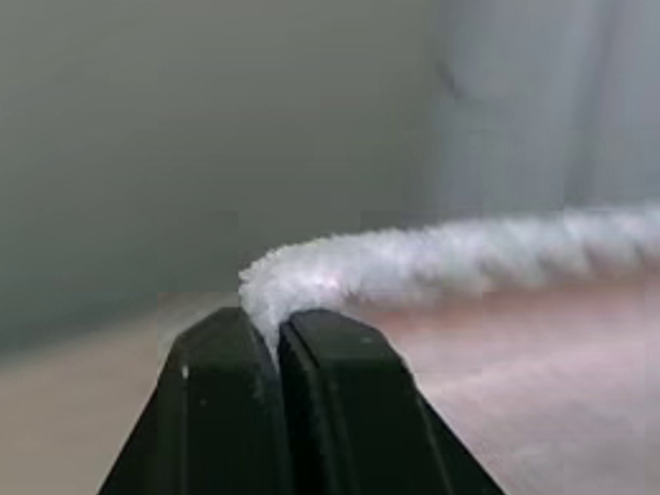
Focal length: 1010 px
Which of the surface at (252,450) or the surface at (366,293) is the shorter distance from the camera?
The surface at (252,450).
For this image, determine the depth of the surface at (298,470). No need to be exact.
0.07 metres.
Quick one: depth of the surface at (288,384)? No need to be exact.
0.08 metres.
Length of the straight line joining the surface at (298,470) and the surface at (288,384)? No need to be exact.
0.01 metres.
